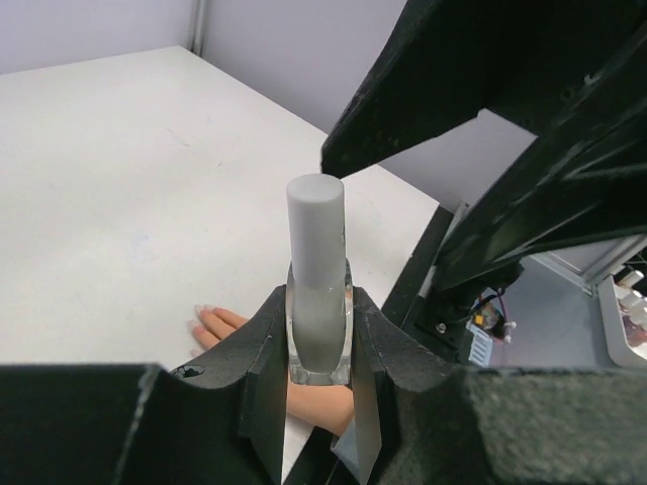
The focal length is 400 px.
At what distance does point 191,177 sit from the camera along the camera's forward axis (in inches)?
24.00

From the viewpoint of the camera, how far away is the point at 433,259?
68.0 centimetres

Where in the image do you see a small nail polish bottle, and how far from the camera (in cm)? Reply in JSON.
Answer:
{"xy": [320, 338], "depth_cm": 12.2}

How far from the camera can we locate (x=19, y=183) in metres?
0.492

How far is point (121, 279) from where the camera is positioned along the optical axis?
447 millimetres

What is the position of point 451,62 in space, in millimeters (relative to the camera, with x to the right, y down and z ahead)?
(41, -61, 129)

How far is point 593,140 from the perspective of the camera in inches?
3.25

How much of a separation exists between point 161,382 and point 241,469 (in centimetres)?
3.8

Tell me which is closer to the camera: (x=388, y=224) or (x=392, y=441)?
(x=392, y=441)

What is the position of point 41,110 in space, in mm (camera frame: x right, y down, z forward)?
(-434, -211, 599)

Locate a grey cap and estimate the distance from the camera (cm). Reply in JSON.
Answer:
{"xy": [315, 227], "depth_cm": 10.4}

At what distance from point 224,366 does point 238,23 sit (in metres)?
0.958

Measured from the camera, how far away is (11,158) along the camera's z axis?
20.25 inches

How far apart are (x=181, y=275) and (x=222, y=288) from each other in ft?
0.170

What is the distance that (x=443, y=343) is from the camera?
0.545 metres

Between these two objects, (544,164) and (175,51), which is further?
(175,51)

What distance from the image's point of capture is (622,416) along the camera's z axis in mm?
32

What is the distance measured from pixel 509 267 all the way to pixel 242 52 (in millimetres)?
745
